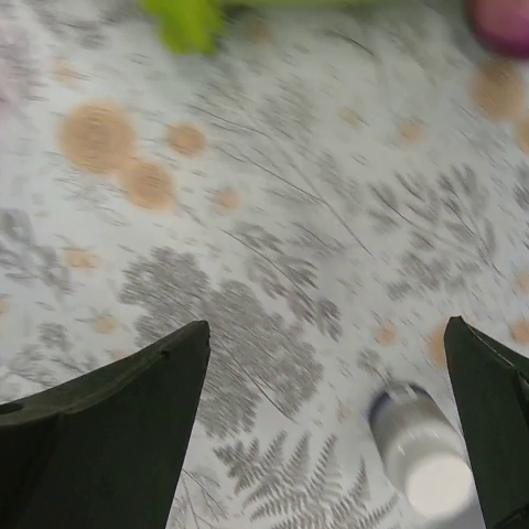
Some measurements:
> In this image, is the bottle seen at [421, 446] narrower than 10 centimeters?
Yes
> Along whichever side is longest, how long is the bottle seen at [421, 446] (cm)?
9.5 centimeters
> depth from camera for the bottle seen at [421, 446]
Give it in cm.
24.7 centimeters
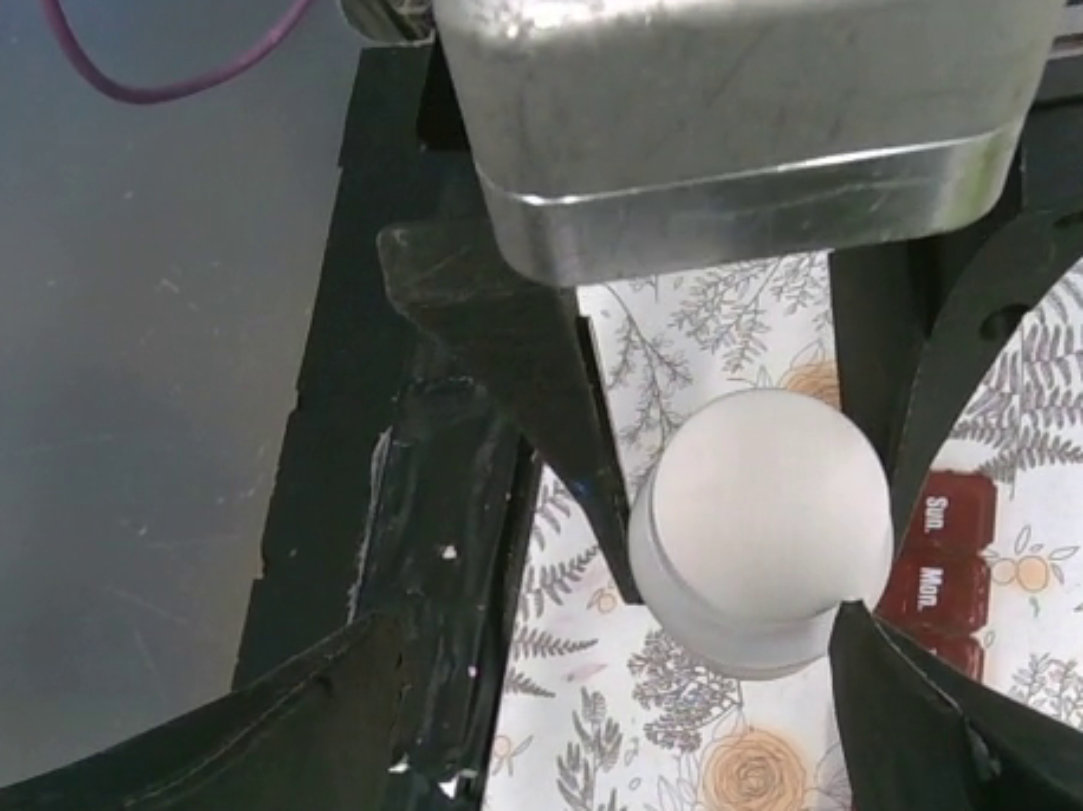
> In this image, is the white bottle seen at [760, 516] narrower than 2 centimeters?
No
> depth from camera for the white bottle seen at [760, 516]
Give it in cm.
15.0 centimeters
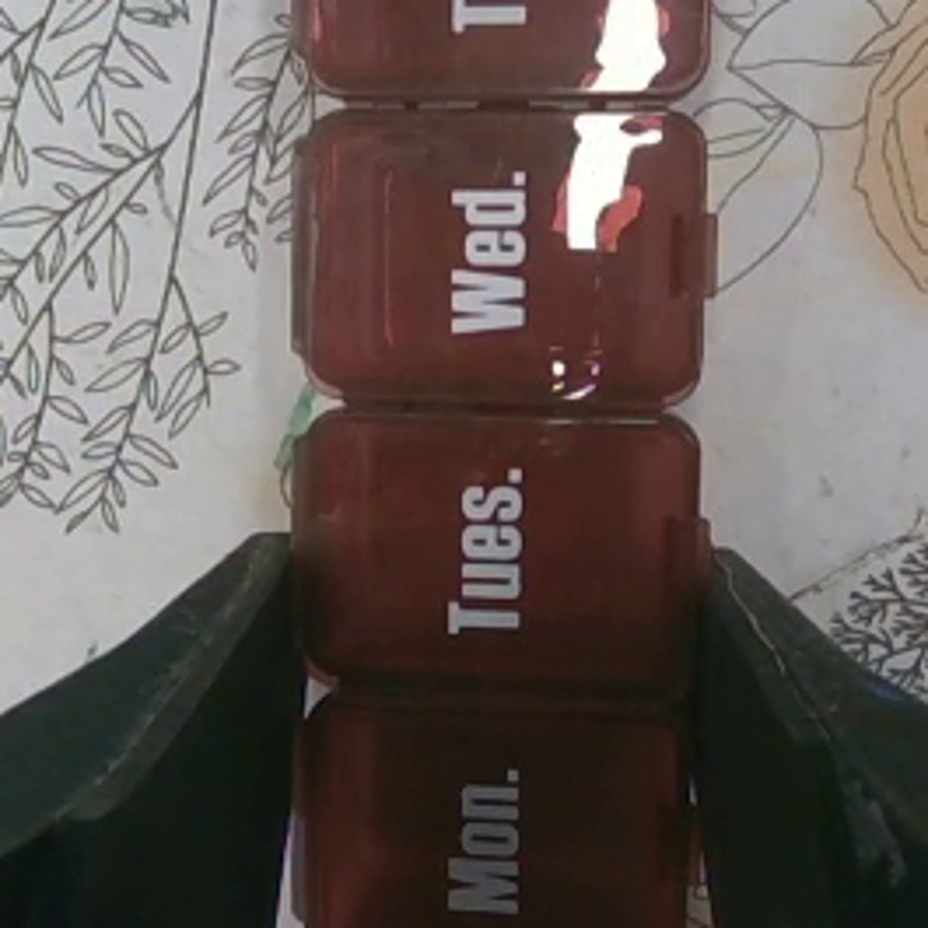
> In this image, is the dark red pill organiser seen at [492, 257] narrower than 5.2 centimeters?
Yes
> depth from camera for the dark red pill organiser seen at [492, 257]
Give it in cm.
12.9 centimeters
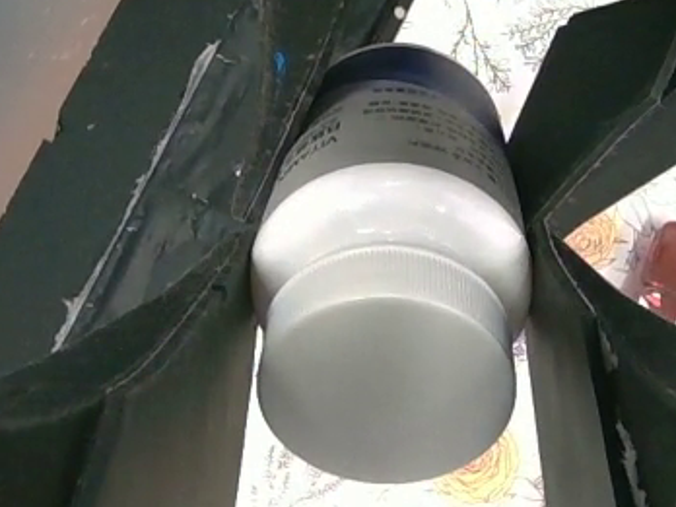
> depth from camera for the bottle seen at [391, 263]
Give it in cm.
11.5 centimeters
